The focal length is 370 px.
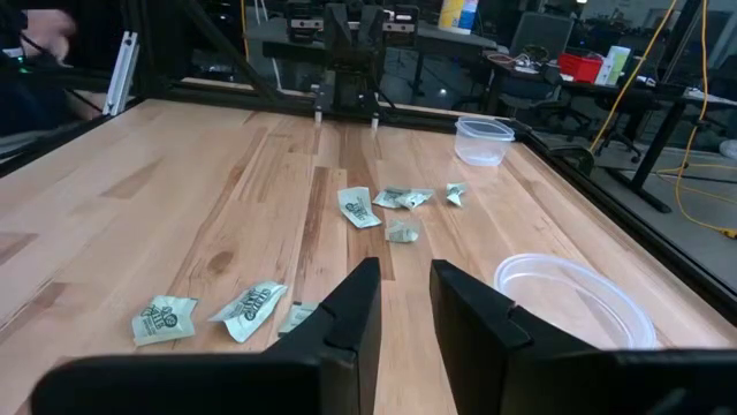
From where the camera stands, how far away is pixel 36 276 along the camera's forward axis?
29.4 centimetres

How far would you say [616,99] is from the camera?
263.2cm

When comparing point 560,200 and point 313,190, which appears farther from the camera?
point 560,200

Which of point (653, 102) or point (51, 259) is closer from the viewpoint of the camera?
point (51, 259)

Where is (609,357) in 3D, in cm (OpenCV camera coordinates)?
(2.3, 1.5, 3.7)

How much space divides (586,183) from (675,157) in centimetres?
383.1

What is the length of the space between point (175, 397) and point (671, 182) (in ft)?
14.029

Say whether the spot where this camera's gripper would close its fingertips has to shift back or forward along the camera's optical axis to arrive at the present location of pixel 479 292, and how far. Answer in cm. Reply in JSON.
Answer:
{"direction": "back", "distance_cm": 2.8}

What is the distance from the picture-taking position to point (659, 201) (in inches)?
112.90

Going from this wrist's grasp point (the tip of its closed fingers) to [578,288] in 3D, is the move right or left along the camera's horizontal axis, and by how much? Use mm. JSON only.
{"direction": "right", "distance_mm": 164}

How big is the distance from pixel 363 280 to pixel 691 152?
4.793 m

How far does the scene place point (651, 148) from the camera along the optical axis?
9.893 ft

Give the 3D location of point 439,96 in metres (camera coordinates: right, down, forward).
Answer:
(0.679, -1.190, 3.916)

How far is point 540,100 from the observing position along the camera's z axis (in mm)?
2869

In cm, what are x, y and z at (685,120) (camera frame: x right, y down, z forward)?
(259.7, -73.9, 306.6)

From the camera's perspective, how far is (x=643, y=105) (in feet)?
9.392

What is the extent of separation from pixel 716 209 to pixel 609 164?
838mm

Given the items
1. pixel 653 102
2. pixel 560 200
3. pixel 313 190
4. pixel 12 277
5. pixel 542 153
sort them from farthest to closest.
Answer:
pixel 653 102 > pixel 542 153 > pixel 560 200 > pixel 313 190 > pixel 12 277

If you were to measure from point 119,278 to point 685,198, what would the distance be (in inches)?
154.85

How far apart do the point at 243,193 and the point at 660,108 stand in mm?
3567

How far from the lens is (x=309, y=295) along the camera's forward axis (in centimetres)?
32.1

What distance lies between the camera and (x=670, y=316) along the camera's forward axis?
1.195ft

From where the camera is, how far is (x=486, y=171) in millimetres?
626

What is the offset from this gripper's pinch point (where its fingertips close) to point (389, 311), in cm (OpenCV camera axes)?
(0.2, 7.0, 21.0)

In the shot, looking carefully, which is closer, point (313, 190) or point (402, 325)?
point (402, 325)

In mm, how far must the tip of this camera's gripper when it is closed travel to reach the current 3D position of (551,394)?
64

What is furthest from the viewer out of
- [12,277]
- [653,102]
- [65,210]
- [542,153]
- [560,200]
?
[653,102]
